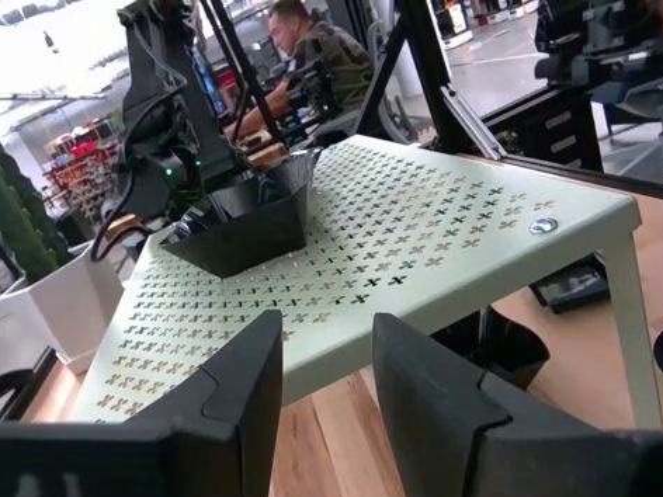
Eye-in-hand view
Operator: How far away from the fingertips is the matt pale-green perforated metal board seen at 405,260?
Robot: 106 millimetres
